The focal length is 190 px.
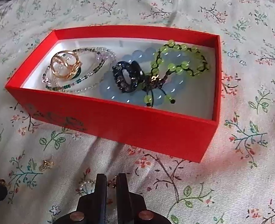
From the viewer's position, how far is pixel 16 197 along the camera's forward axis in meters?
0.13

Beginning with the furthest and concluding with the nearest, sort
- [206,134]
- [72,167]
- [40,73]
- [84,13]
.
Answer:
[84,13] → [40,73] → [72,167] → [206,134]

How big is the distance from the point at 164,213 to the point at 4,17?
725mm

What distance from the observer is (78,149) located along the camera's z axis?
0.16 meters

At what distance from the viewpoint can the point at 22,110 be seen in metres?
0.19

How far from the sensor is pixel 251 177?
11.9cm

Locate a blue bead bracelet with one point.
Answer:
(117, 89)

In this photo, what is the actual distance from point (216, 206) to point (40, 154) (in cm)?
15.8

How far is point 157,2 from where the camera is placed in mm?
326

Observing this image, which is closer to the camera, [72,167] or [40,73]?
[72,167]

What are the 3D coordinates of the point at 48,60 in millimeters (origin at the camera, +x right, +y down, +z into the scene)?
(-94, -58, 180)

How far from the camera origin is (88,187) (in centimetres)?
13.7

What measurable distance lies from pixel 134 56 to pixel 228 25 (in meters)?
0.25

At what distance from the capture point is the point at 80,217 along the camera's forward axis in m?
0.07

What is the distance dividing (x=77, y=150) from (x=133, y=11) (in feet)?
0.99

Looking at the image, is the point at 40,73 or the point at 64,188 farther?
the point at 40,73

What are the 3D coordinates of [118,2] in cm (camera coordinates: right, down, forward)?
(-3.4, -24.1, 35.3)

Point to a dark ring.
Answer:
(126,76)

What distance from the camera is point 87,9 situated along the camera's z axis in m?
0.37

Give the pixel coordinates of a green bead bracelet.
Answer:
(181, 61)
